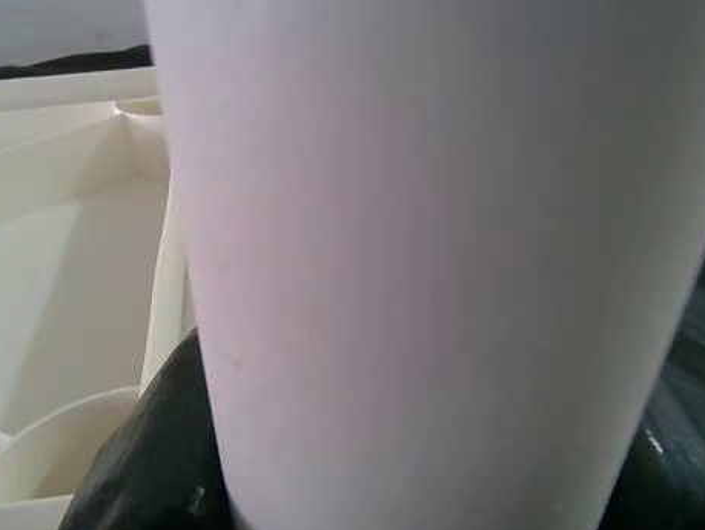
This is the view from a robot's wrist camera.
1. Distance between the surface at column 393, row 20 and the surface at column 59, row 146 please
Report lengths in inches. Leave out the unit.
10.1
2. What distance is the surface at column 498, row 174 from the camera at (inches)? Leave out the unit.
1.8
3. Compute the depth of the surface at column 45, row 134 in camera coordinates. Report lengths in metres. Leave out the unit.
0.270
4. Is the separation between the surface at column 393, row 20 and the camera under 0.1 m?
yes
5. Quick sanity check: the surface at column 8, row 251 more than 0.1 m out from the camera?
yes
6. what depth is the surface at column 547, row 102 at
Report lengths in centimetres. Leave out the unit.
4.4
